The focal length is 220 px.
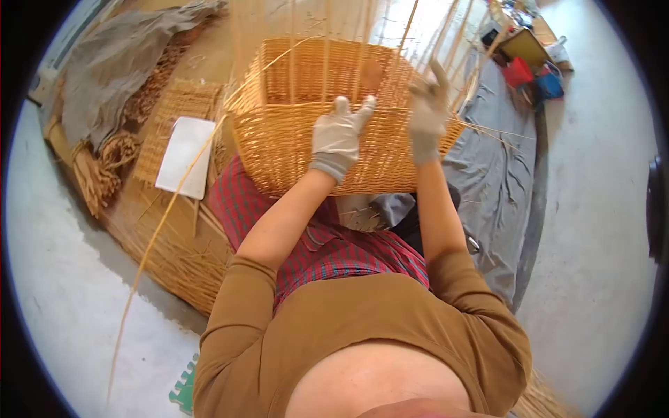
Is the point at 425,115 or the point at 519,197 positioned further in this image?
the point at 519,197

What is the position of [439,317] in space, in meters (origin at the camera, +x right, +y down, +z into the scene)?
(0.124, 0.130, 0.211)

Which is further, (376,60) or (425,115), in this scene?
(376,60)

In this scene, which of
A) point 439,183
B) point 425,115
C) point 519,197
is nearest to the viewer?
point 425,115

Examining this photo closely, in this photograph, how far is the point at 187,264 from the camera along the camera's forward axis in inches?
29.09

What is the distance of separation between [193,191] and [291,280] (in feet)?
2.025

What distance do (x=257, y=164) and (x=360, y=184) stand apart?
301 mm

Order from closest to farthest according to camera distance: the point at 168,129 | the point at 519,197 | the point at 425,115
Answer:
the point at 425,115 < the point at 168,129 < the point at 519,197

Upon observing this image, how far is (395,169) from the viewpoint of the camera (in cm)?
58.8

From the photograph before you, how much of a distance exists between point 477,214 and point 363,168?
701mm

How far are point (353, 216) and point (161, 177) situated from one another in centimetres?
87.9

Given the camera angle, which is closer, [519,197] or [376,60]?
[376,60]

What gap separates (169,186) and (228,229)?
0.549 meters

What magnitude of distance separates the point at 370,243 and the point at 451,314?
1.421ft

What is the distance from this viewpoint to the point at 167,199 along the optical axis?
0.715 metres

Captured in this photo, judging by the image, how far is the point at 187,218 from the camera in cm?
75.3

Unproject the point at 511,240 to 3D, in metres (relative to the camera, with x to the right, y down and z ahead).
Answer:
(1.002, 0.184, 0.912)

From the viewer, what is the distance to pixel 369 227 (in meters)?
0.946

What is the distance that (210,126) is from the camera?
30.29 inches

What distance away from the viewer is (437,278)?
32.6 centimetres

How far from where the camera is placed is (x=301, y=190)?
353mm

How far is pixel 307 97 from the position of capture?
0.872 metres

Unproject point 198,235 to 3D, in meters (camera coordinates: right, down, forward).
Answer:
(-0.581, 0.114, 0.771)
